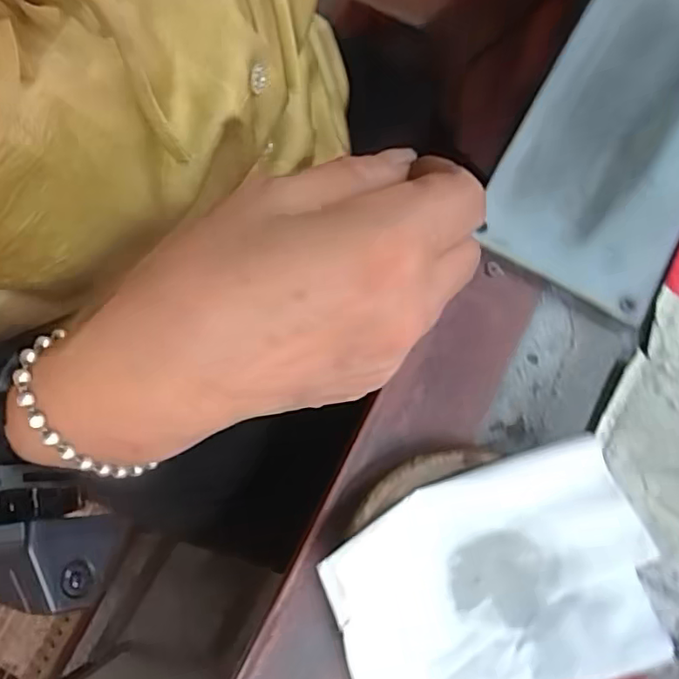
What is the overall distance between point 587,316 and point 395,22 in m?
0.480

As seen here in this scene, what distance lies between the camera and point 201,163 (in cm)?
25.9

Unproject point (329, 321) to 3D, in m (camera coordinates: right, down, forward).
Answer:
(-0.003, -0.004, 0.161)

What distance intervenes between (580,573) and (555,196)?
0.180 meters

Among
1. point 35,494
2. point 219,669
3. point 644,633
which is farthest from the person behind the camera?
point 219,669

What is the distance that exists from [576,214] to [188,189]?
7.45 inches

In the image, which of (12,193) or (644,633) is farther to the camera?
(644,633)

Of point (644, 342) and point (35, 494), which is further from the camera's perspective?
point (644, 342)

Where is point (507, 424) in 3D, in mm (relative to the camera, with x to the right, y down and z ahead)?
(79, 41, 273)

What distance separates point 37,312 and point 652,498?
0.987 feet

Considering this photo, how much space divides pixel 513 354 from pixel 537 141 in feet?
0.367

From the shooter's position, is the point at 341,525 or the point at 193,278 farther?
the point at 341,525

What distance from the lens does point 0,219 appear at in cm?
19.3

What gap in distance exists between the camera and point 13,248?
206mm

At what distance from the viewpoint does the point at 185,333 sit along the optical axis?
6.13 inches

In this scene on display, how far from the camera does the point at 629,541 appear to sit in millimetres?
236

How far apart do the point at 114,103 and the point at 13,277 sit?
76 mm

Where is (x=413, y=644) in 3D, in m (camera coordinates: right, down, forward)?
(0.031, 0.128, 0.230)

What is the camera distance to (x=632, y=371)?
281 mm

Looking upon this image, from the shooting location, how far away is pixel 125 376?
161mm

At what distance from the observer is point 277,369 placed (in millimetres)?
165

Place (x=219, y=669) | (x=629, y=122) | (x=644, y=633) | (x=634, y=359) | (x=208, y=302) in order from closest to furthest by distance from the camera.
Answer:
(x=208, y=302) → (x=644, y=633) → (x=634, y=359) → (x=629, y=122) → (x=219, y=669)

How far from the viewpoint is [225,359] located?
157 millimetres
